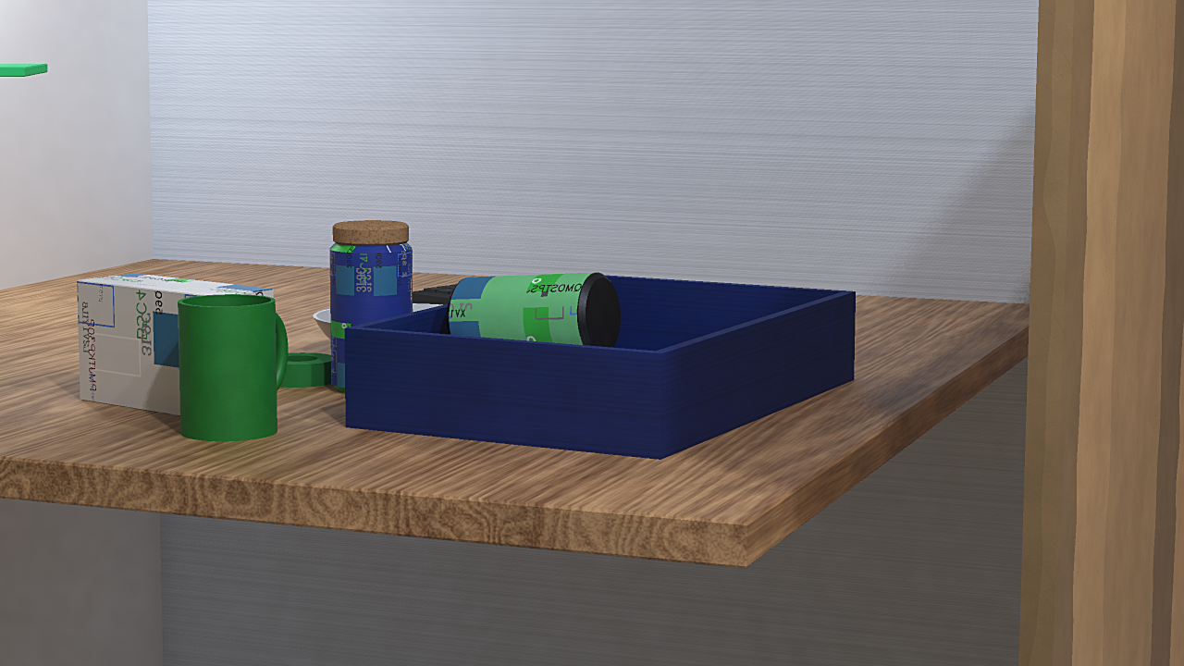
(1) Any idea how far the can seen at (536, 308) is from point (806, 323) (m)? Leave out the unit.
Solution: 0.2
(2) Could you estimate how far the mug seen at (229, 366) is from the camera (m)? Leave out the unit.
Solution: 1.7
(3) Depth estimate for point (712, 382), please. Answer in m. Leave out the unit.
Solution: 1.7
